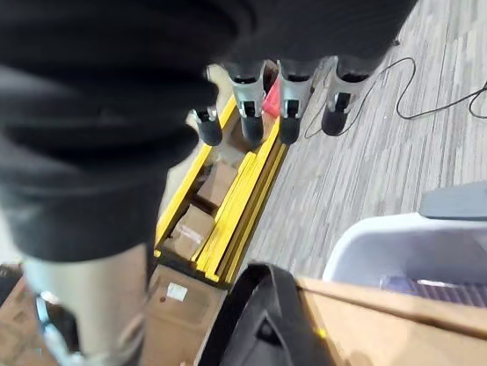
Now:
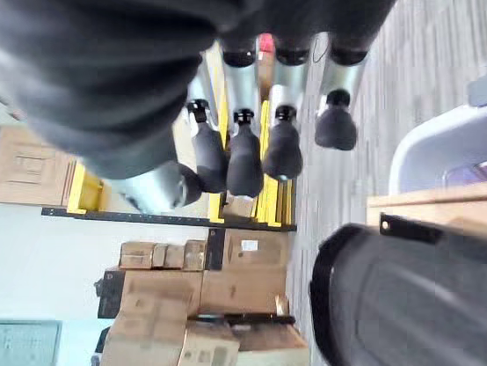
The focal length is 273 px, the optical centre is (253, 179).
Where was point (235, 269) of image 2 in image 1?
[150, 315]
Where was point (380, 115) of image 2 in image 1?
[345, 205]
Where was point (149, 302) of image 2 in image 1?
[32, 319]
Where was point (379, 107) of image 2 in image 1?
[346, 198]
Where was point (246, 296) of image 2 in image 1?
[149, 350]
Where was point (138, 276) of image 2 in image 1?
hidden
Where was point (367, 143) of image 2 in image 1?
[328, 226]
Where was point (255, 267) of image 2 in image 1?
[173, 319]
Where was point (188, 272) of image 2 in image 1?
hidden
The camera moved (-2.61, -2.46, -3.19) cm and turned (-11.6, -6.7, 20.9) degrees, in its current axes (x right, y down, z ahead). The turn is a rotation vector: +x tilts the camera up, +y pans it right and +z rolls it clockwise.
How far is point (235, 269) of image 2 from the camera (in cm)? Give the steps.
Same point in image 1: (150, 315)
Lens distortion: small
With the camera's turn undone = (150, 315) rotated by (11.6, 6.7, -20.9) degrees = (231, 269)
Parallax in x = 231 - 235 = -4 px, too small to triangulate
Depth ≈ 179.3 cm
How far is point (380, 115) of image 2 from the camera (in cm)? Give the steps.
Same point in image 1: (345, 205)
Lens distortion: small
With the camera's turn undone = (345, 205) rotated by (11.6, 6.7, -20.9) degrees = (376, 108)
Parallax in y = 108 - 115 = -7 px, too small to triangulate
Depth ≈ 114.8 cm
